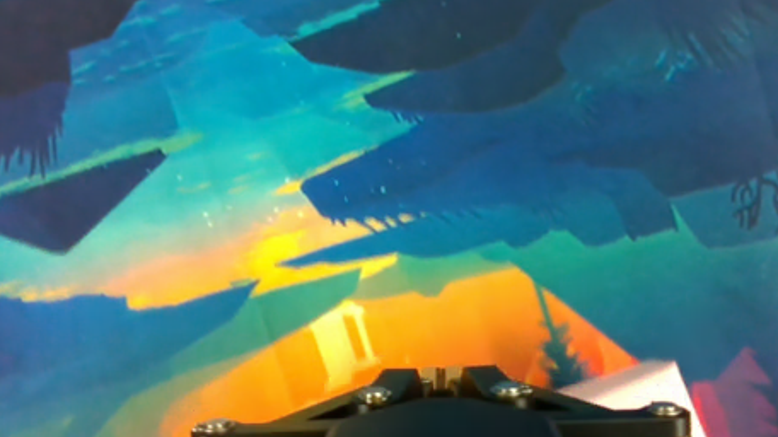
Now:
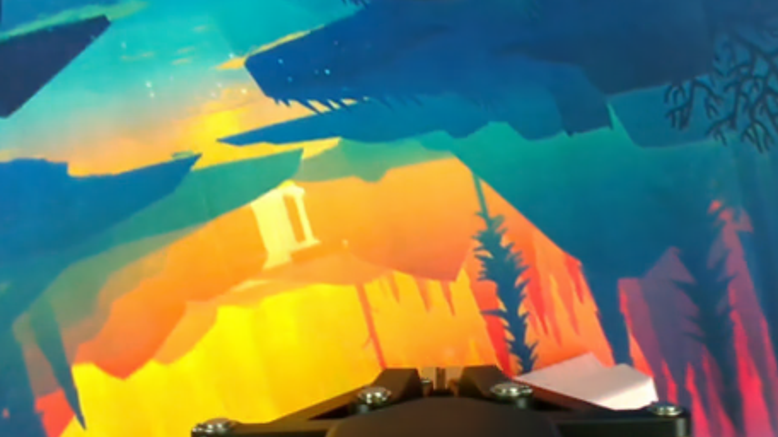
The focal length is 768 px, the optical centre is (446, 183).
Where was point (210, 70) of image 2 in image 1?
[267, 196]
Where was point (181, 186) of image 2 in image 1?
[240, 313]
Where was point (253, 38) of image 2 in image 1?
[308, 161]
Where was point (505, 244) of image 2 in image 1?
[571, 354]
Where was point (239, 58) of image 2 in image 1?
[295, 182]
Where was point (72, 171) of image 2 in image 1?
[131, 304]
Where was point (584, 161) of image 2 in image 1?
[649, 265]
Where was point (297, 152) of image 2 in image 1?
[355, 272]
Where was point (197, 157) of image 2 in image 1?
[255, 283]
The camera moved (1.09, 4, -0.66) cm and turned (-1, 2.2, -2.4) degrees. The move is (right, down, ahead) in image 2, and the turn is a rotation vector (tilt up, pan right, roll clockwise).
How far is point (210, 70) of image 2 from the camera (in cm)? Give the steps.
Same point in image 1: (267, 196)
Lens distortion: small
With the camera's turn undone = (267, 196) rotated by (1, -2.2, 2.4) degrees = (236, 174)
Shift in y = 174 - 70 = 104 px
Pixels from centre = 174 - 183 = -9 px
Depth = (focal length * move down - pixels from centre * move ahead) / shift = (768 * 4 - (-9) * (-0.66)) / 104 = (3072 - 5.94) / 104 = 3066.06 / 104 = 29.5 cm
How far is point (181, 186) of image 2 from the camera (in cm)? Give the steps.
Same point in image 1: (240, 313)
Lens distortion: small
With the camera's turn undone = (240, 313) rotated by (1, -2.2, 2.4) degrees = (204, 291)
Shift in y = 291 - 186 = 105 px
Pixels from centre = 291 - 183 = 108 px
Depth = (focal length * move down - pixels from centre * move ahead) / shift = (768 * 4 - 108 * (-0.66)) / 105 = (3072 - (-71.28)) / 105 = 3143.28 / 105 = 29.9 cm
